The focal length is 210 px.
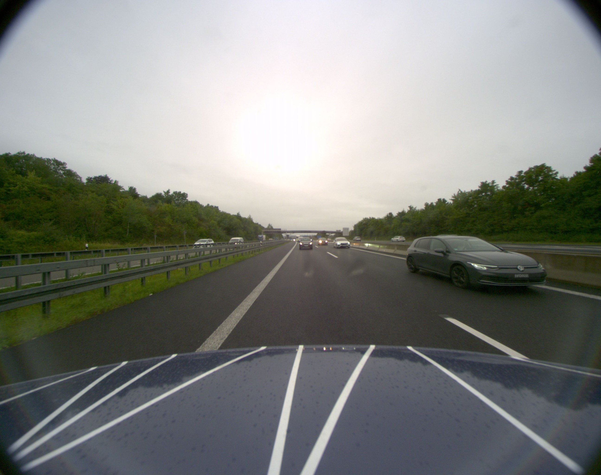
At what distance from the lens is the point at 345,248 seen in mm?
28851

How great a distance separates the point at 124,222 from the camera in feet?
142

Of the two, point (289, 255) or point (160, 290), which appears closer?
point (160, 290)

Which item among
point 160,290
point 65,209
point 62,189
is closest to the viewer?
point 160,290

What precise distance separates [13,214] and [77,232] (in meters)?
8.39

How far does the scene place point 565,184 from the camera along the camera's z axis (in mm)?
35039

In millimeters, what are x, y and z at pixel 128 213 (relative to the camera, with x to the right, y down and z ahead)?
(-35571, -5416, 43326)

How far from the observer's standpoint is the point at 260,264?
1370cm

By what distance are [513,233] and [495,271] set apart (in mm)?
41945

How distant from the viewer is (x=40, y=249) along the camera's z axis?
17281 millimetres

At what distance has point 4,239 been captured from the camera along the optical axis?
15.7 meters

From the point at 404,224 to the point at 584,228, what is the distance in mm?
40953

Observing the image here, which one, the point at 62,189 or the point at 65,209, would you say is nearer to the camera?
the point at 65,209

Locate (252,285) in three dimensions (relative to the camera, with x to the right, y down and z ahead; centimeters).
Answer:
(-177, 163, 758)

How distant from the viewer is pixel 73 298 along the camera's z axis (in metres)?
4.56

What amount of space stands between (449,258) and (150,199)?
96.3 m

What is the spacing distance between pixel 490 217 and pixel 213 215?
3134 inches

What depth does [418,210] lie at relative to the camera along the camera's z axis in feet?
221

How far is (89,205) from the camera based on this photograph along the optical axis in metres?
37.8

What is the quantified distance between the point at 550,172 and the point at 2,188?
3577 inches

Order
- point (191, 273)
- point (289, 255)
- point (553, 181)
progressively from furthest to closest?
point (553, 181) > point (289, 255) > point (191, 273)

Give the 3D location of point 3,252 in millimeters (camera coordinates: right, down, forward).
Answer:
(-21218, 935, 15038)

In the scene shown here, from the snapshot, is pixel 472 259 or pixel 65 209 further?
pixel 65 209
